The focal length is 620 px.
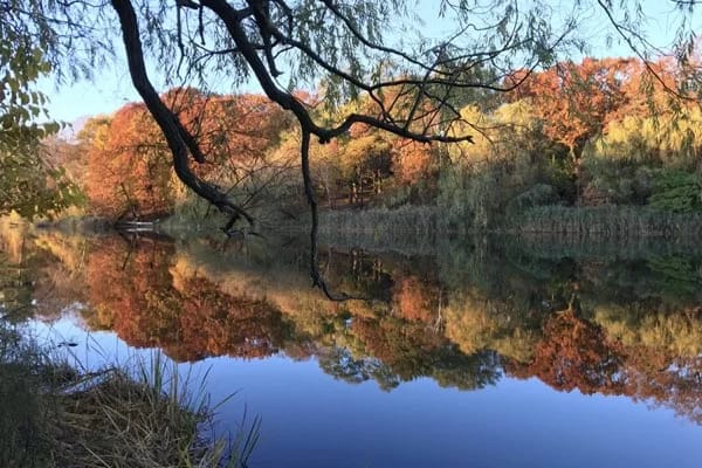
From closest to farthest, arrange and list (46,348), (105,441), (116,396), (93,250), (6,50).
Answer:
(6,50)
(105,441)
(116,396)
(46,348)
(93,250)

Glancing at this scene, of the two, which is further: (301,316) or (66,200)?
(301,316)

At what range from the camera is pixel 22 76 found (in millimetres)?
2725

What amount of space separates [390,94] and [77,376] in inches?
118

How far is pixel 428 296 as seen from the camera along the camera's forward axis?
417 inches

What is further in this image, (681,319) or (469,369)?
(681,319)

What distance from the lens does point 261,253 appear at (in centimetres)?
1919

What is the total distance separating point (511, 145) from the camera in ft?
12.3

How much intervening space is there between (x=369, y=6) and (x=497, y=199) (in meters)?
19.5

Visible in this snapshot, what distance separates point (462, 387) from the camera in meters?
6.00

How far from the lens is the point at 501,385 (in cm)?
613

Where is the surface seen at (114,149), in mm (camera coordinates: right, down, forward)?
(-1294, -463, 3373)

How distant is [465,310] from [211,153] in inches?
283

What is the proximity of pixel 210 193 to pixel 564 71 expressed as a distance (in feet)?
4.98

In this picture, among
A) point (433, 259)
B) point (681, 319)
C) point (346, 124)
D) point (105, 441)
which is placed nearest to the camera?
point (346, 124)

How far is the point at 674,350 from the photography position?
278 inches

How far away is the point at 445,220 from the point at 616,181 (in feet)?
21.7

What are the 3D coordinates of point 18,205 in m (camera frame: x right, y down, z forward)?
(-1.62, -0.14, 3.01)

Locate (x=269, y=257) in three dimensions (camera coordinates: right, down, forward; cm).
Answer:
(-228, 67, 1731)

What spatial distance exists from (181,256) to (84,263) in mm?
2764

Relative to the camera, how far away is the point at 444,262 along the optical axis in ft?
50.0

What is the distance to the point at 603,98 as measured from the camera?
12.9ft

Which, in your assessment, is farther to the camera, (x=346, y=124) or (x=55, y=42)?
(x=55, y=42)
